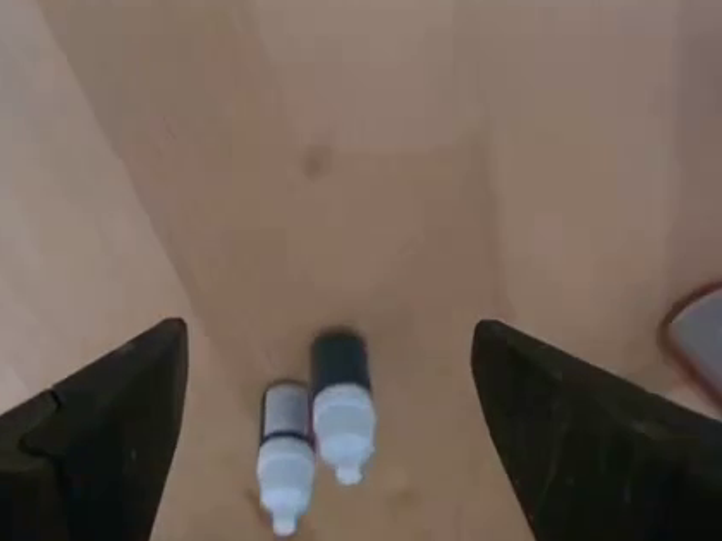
please estimate depth for the spot at (513, 164)
(in millimetres) Digits only. -> 151
please estimate depth for the spot at (404, 148)
(in millimetres) Digits only. -> 146
please estimate depth for the spot at (631, 280)
(in millimetres) Digits only. -> 178
please estimate depth for the spot at (631, 167)
(in millimetres) Digits only. -> 156
please estimate depth for the spot at (385, 438)
(in millimetres) Digits only. -> 207
please estimate depth for the spot at (277, 416)
(in millimetres) Digits only. -> 176
What's the range from the camera to the spot at (160, 35) in millimetres? Digits only. -> 123
